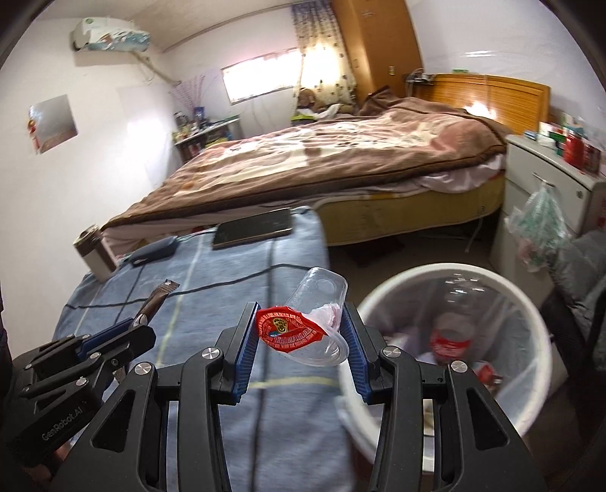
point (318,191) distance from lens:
29 in.
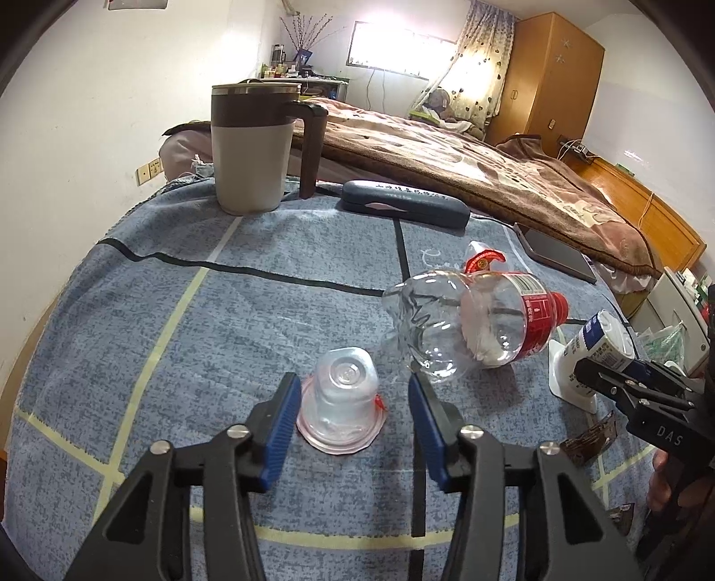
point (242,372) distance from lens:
5 in.
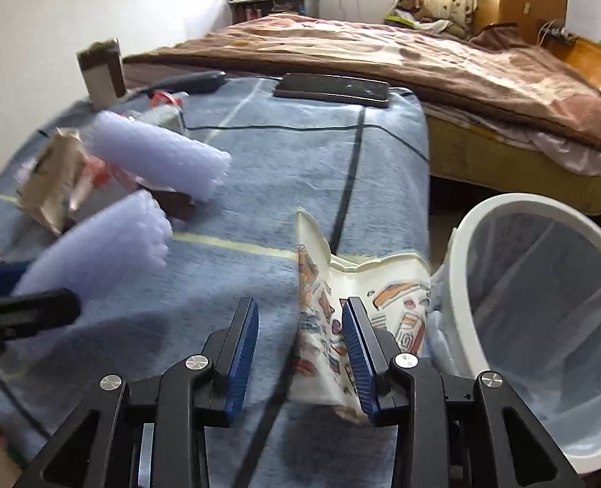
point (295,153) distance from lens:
10 in.
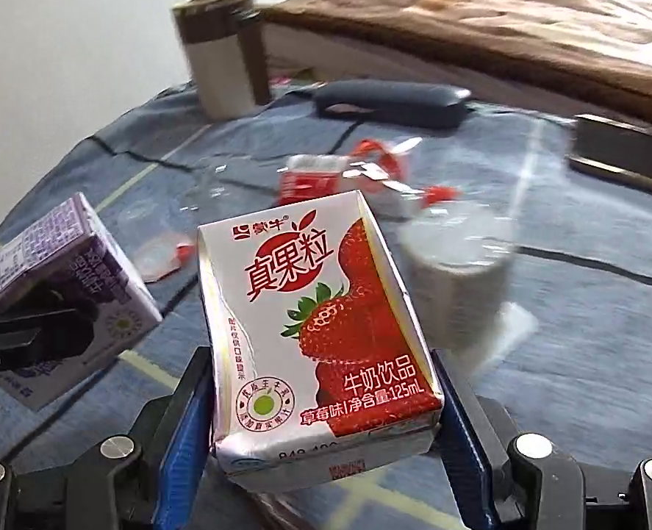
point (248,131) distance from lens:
16 in.
